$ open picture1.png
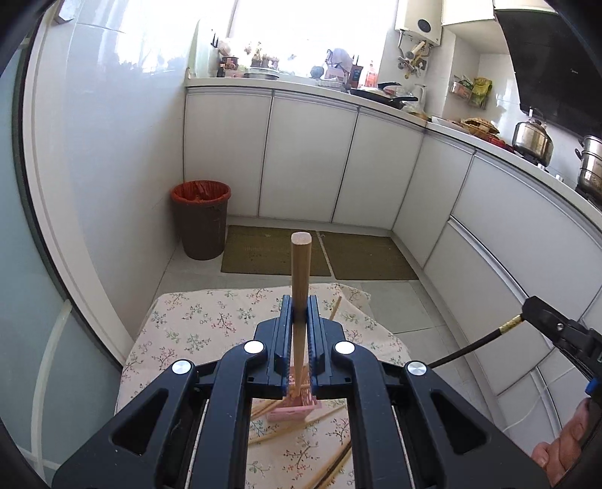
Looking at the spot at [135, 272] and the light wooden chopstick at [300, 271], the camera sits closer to the light wooden chopstick at [300, 271].
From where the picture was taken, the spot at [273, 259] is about one hundred eight centimetres away.
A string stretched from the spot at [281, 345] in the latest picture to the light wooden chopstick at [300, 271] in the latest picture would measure three centimetres.
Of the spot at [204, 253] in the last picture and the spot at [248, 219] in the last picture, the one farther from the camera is the spot at [248, 219] in the last picture.
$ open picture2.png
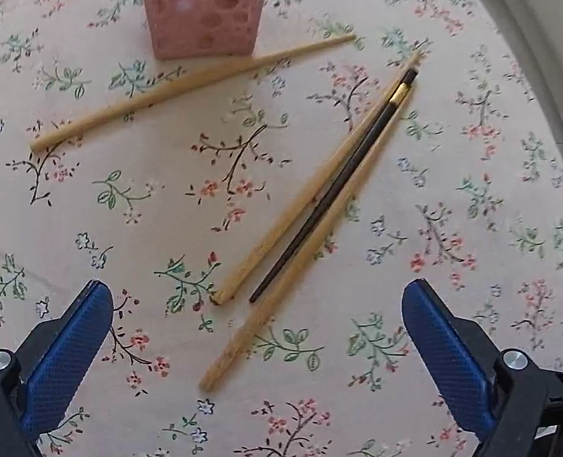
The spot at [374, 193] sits twenty-two centimetres from the camera.
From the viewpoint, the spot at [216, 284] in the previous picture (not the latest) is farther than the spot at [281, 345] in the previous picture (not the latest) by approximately eighty-one centimetres.
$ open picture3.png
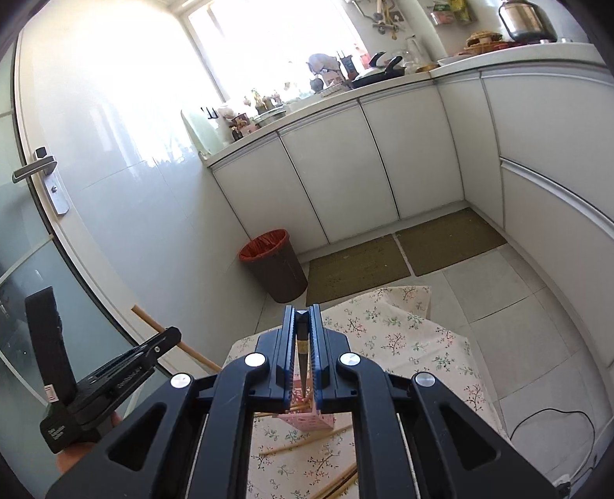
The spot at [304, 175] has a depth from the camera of one hundred twelve centimetres.
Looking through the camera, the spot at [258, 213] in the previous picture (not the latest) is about twenty-one centimetres away.
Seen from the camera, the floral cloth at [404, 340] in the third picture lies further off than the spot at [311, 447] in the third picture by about thirteen centimetres.
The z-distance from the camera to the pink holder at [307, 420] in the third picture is thirty-three centimetres.
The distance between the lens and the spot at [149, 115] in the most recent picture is seventy-five centimetres.
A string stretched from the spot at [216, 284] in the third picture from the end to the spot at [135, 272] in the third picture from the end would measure thirty-five centimetres.
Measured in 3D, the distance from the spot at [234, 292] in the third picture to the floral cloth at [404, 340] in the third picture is eighty centimetres.
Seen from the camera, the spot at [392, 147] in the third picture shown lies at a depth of one hundred one centimetres.
